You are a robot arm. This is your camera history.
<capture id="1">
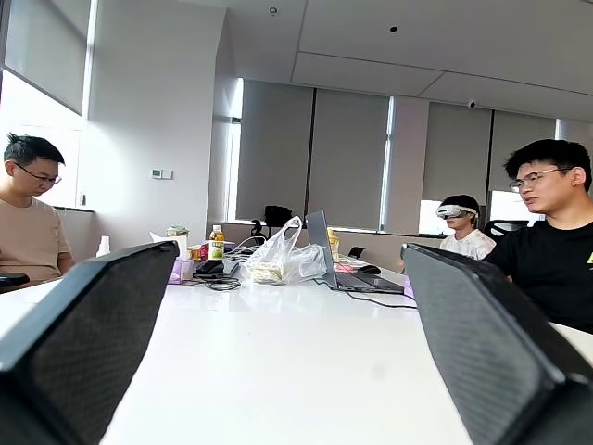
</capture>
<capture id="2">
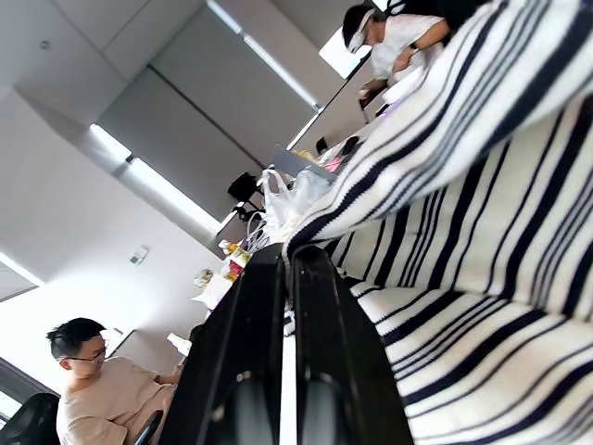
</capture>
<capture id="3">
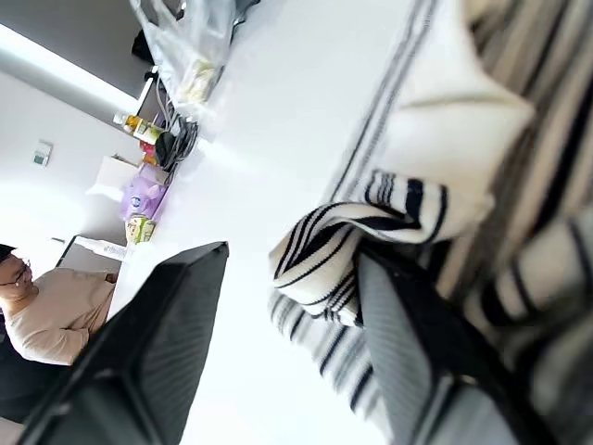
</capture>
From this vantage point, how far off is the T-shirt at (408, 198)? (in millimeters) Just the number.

84

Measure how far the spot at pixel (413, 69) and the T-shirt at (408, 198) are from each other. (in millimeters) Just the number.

98

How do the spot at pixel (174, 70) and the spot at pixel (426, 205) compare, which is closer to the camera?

spot at pixel (426, 205)

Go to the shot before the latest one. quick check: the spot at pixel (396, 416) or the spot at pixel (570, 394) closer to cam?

spot at pixel (396, 416)

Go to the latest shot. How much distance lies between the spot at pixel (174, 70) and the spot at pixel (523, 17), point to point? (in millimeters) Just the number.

683

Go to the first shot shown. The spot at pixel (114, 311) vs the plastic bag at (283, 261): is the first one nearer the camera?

yes

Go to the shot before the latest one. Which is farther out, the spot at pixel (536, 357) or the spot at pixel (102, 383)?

spot at pixel (102, 383)

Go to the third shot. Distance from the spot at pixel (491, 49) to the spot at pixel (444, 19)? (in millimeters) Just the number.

39

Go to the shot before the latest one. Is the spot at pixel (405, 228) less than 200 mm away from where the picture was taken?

yes

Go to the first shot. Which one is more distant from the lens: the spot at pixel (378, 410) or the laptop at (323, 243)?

laptop at (323, 243)

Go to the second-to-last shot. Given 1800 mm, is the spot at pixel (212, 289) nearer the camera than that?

yes

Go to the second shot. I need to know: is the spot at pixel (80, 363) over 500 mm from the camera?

yes

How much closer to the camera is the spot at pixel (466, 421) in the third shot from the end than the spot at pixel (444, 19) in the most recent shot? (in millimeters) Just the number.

71

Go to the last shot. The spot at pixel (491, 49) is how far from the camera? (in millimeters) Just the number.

110

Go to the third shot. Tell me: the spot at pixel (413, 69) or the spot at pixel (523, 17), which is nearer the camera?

spot at pixel (523, 17)

